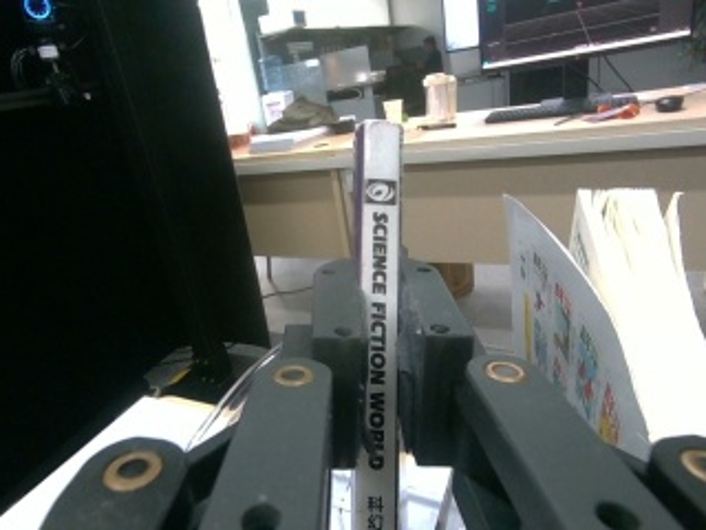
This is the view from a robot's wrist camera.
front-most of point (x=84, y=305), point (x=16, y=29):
Point (x=16, y=29)
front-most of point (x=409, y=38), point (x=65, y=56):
Point (x=65, y=56)
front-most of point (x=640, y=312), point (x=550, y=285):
Point (x=640, y=312)
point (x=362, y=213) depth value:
9.4 centimetres
